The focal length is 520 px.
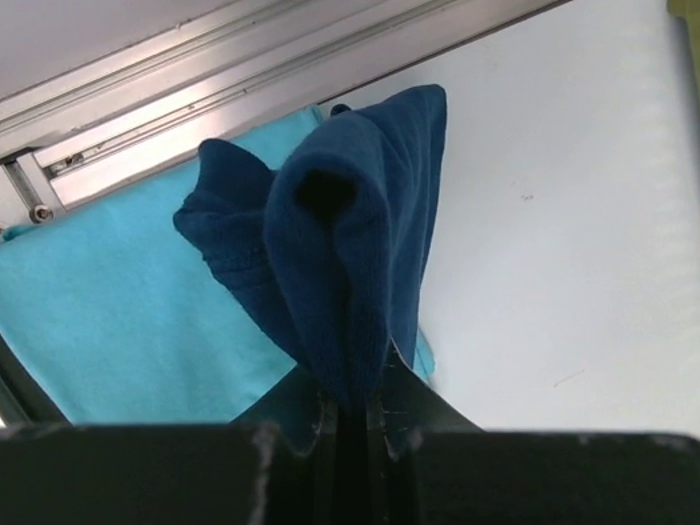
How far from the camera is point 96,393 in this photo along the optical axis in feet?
1.00

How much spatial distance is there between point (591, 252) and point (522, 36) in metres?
0.15

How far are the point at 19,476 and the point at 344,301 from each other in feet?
0.25

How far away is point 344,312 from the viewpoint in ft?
0.35

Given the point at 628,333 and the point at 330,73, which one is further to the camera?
the point at 628,333

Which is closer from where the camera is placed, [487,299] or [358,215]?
[358,215]

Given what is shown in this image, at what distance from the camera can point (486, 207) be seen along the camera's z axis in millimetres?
339

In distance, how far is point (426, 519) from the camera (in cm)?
3.2

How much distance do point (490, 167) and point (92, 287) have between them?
0.821ft

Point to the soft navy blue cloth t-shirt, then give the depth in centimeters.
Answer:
(382,215), 10.6 centimeters

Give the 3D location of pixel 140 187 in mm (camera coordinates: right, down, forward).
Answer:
(-118, -42, 296)

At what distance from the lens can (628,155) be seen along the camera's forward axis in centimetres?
34.2

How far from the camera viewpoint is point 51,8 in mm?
299

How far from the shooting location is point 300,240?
0.10 metres

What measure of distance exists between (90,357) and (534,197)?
0.29 m

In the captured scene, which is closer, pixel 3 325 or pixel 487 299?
pixel 3 325

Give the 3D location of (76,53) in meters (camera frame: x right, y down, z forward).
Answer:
(-0.160, -0.122, 0.307)

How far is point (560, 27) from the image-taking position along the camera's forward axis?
31.9 cm
